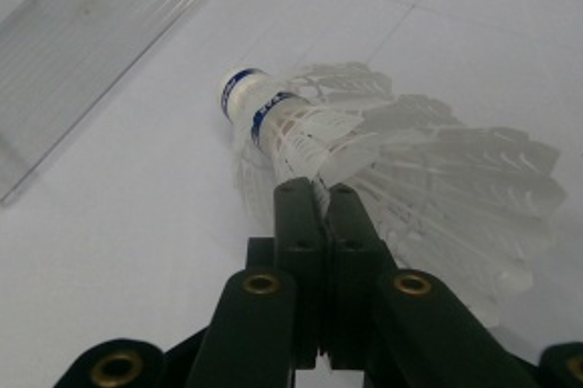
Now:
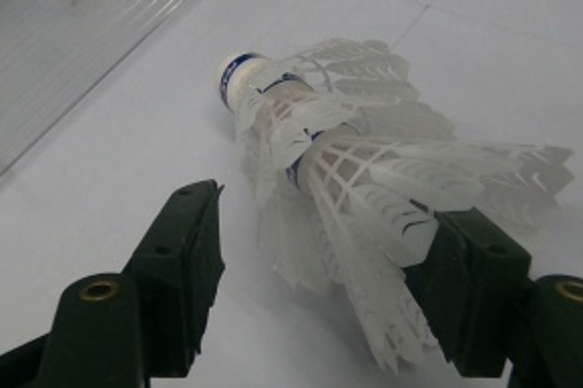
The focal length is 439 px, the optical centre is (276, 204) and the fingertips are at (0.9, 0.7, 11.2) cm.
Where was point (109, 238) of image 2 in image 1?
[123, 232]
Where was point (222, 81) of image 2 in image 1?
[223, 96]
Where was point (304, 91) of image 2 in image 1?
[302, 105]
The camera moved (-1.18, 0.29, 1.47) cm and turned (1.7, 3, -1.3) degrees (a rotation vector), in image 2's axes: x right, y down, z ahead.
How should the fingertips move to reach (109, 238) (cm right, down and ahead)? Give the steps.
Same point in image 1: (123, 232)
Lens distortion: small, but the parallax is too slight for a reliable depth
Depth ~ 17.8 cm
Right of the camera = (x - centre x) * depth / focal length = (109 - 276) * 17.8 / 439 = -6.8 cm
Down from the camera = (y - centre y) * depth / focal length = (238 - 204) * 17.8 / 439 = 1.4 cm
From the fingertips = (right, down, depth) - fingertips = (-6.8, 1.4, 17.8) - (0.9, 0.7, 11.2) = (-7.7, 0.7, 6.6) cm
Between the fingers? no
